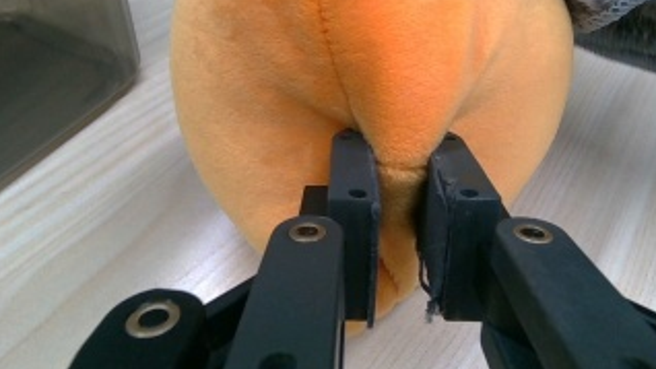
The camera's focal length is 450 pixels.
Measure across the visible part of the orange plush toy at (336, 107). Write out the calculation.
Physical size ~ 10.5 cm
Endpoints: (176, 107), (564, 107)
Size in pixels = 564 - 176 = 388 px
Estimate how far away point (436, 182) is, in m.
0.084
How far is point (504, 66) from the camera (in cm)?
9.8
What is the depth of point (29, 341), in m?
0.138
